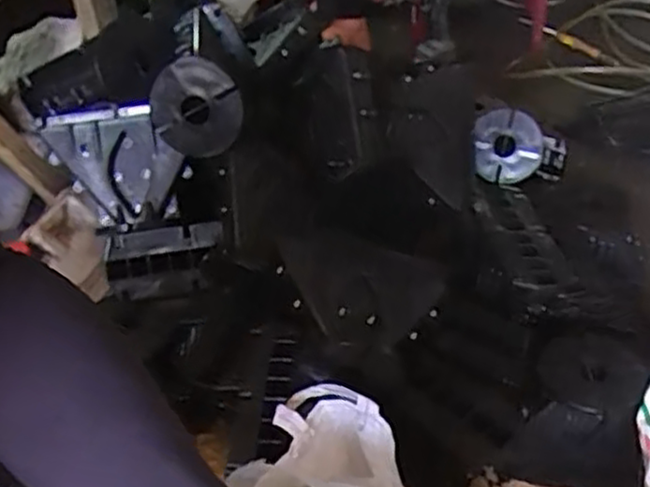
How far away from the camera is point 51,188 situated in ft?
3.480

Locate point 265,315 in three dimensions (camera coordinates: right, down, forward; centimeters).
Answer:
(-7.4, 8.9, 91.7)

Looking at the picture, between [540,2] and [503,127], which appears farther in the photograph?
[540,2]

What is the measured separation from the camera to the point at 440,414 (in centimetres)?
82.5

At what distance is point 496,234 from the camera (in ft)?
3.222

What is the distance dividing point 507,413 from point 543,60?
4.115 ft

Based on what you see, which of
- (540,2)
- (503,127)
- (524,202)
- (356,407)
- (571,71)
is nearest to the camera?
(356,407)

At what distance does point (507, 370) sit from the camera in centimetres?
85.7

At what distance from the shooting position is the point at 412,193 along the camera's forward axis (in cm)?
100.5

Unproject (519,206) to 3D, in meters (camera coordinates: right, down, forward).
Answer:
(0.272, -0.052, 1.033)

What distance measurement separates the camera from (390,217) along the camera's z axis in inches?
38.76

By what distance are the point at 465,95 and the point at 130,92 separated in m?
0.473

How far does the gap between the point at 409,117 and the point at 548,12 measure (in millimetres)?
1426

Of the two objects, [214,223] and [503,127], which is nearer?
[214,223]

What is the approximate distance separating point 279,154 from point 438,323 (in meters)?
0.308

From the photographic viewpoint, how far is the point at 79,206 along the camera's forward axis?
1025 millimetres

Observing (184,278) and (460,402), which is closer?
(460,402)

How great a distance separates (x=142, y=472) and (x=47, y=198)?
0.845 meters

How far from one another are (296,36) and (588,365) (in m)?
0.649

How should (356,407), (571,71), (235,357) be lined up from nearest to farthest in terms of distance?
(356,407)
(235,357)
(571,71)

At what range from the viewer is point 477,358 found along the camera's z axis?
88.0 cm

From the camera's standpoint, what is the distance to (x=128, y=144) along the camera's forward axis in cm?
99.3

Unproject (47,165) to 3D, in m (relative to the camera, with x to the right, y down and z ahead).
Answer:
(-0.384, -0.108, 1.029)
